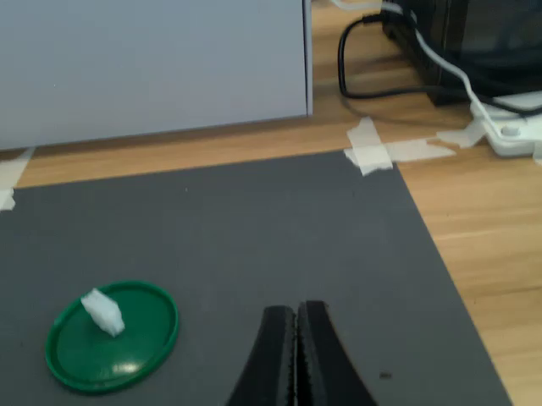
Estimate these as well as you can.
What's the distance from my viewpoint to the lid at pixel (135, 347)? (in mm) Leave out the unit. -> 343
How far does the spot at pixel (246, 123) lie from the point of view of this shot? (in mm) Leave out the unit. -> 568
Looking at this photo, would you say the spot at pixel (500, 52) is nearer to the camera than the terminal at pixel (103, 310)? -> no
